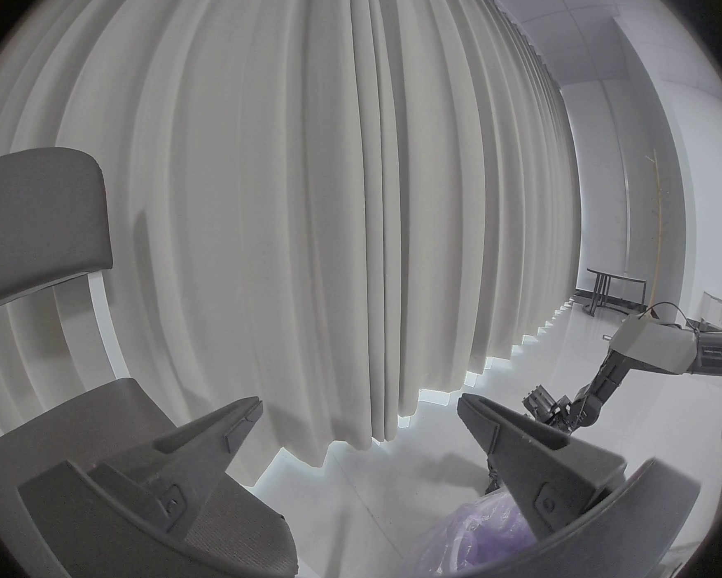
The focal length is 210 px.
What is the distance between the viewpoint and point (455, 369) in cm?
72.8

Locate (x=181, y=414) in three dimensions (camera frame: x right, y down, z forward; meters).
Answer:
(-0.418, 0.293, 0.351)

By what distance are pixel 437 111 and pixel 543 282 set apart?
1.16m

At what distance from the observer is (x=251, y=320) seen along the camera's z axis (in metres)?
0.42

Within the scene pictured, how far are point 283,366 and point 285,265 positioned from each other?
210 mm

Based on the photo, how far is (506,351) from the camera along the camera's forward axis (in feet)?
3.06

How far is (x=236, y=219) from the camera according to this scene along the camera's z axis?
1.185 ft

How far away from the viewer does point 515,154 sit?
73.4 centimetres

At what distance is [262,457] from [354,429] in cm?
26.7

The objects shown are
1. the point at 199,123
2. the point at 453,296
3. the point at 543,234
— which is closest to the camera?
the point at 199,123

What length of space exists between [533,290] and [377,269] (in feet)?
3.95

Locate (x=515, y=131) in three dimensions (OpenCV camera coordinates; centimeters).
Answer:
(70.6, -72.0, 70.7)

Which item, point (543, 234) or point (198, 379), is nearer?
point (198, 379)

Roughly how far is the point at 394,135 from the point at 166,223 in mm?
472

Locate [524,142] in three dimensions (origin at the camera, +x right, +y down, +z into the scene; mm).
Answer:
(839, -752, 793)

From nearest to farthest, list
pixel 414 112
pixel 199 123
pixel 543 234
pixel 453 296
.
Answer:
pixel 199 123 < pixel 414 112 < pixel 453 296 < pixel 543 234

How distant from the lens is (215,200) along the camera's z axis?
324 millimetres

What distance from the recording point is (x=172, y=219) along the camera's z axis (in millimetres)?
256

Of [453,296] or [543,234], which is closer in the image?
[453,296]

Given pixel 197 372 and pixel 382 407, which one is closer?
pixel 197 372

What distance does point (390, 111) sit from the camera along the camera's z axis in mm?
386

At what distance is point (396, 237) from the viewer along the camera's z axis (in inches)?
17.82

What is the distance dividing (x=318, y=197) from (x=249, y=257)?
7.38 inches
